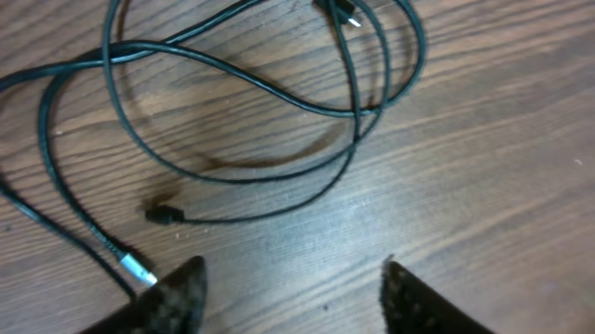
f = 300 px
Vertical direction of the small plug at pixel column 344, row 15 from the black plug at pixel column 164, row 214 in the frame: up
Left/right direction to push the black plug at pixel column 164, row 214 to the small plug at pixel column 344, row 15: right.
